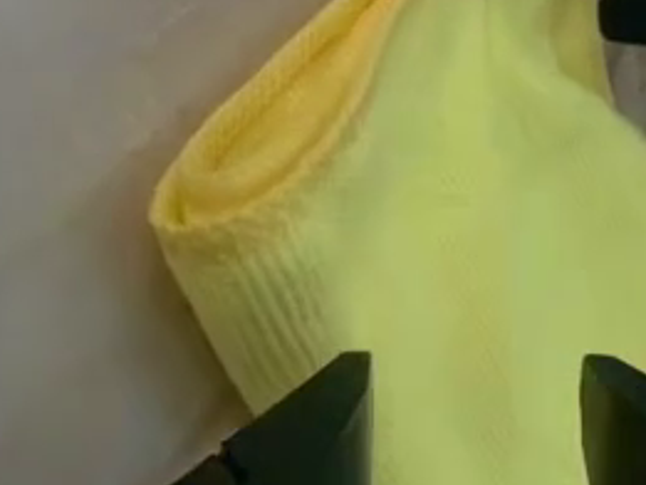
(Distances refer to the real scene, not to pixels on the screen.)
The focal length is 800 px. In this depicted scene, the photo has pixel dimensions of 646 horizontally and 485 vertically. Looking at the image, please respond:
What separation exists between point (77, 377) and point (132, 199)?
0.025 metres

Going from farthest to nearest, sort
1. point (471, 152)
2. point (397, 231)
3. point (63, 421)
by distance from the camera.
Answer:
point (471, 152)
point (397, 231)
point (63, 421)

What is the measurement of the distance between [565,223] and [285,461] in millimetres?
129

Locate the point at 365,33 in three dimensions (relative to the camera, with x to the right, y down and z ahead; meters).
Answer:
(0.007, -0.036, 0.137)

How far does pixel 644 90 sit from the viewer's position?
0.966 feet

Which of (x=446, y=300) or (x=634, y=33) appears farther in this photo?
(x=634, y=33)

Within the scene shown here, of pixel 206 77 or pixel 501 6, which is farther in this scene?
pixel 501 6

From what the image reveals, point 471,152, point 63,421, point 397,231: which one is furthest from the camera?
point 471,152

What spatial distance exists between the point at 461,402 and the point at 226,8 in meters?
0.083

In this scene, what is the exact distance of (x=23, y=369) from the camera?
0.331 feet

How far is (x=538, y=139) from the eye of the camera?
0.590 ft

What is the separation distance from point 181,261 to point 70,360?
0.019 metres

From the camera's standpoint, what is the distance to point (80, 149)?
10.7 centimetres

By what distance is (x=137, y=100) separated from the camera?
114 millimetres

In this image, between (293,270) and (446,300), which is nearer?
(293,270)

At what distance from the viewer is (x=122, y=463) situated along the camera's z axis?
112 mm

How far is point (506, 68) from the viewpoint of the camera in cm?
17.3

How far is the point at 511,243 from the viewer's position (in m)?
0.169

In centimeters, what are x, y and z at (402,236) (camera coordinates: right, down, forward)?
(1.4, -0.1, 14.2)

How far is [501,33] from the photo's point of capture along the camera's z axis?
0.564ft

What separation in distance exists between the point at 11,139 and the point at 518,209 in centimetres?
10.8

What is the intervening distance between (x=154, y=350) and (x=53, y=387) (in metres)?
0.016

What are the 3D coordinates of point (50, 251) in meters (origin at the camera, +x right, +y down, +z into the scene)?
(-0.034, 0.001, 0.104)
